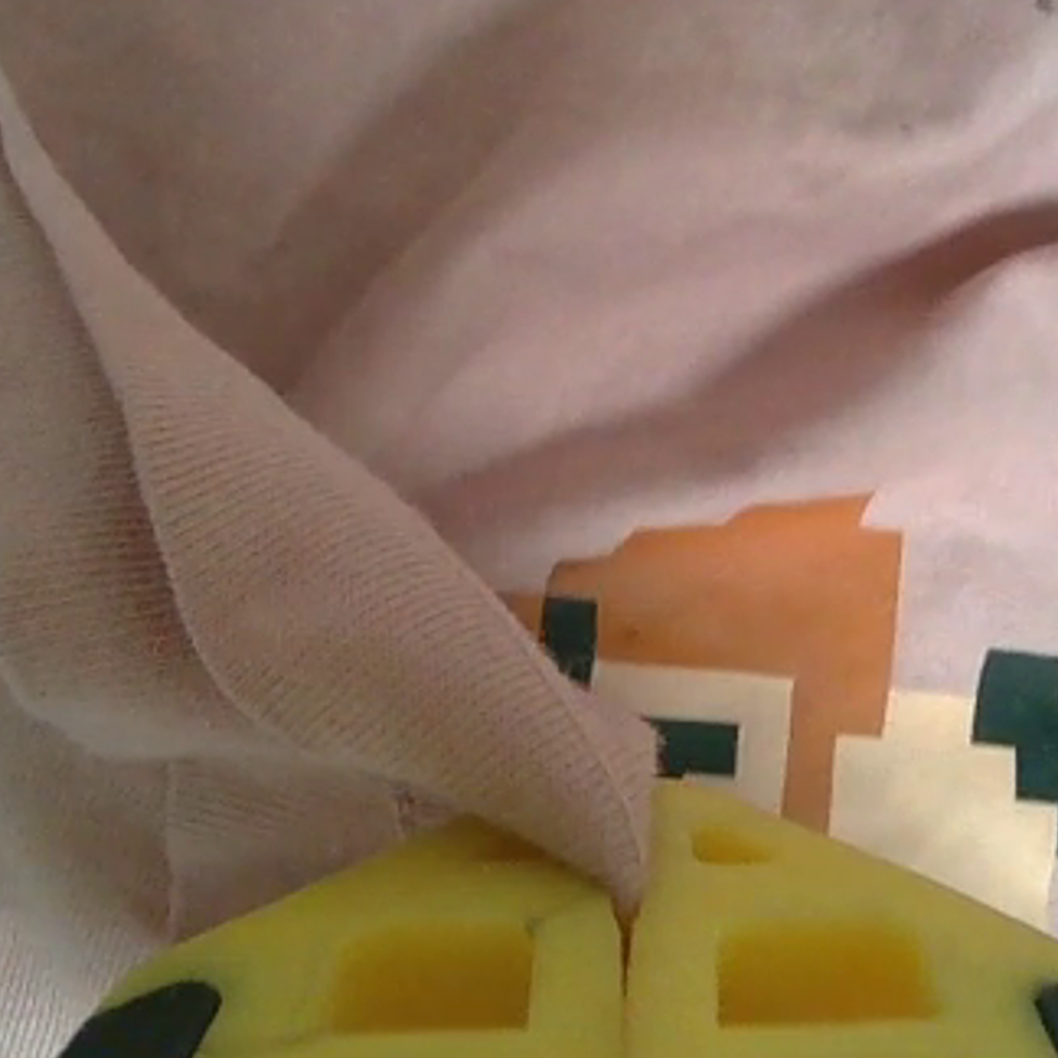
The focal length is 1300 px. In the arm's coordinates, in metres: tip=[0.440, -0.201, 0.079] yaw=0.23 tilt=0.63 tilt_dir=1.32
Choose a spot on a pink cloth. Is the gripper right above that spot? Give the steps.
Pink cloth: pixel (210, 569)
Spot straight below the gripper: (430, 705)
Gap right in the picture ≈ -0.028 m
Gap up in the picture ≈ 0.020 m
Picture right, in the arm's axes = (cos(yaw), sin(yaw)) = (cos(0.23), sin(0.23)) = (0.974, 0.228)
Picture up, in the arm's axes = (-sin(yaw), cos(yaw)) = (-0.228, 0.974)
Move = gap right × picture right + gap up × picture up = -0.028 × (0.974, 0.228) + 0.020 × (-0.228, 0.974) = (-0.032, 0.013) m
Goal = tip + move = (0.440, -0.201) + (-0.032, 0.013) = (0.408, -0.188) m
Length of the move = √((-0.032)² + 0.013²) = 0.035 m
Lined up (within 0.02 m)? 0.035 ≥ 0.02, so no
